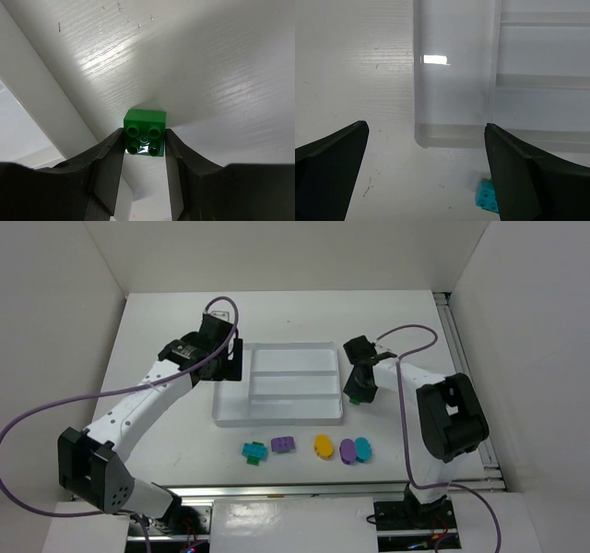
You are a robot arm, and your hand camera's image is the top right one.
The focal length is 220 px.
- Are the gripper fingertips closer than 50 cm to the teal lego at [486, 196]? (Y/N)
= Y.
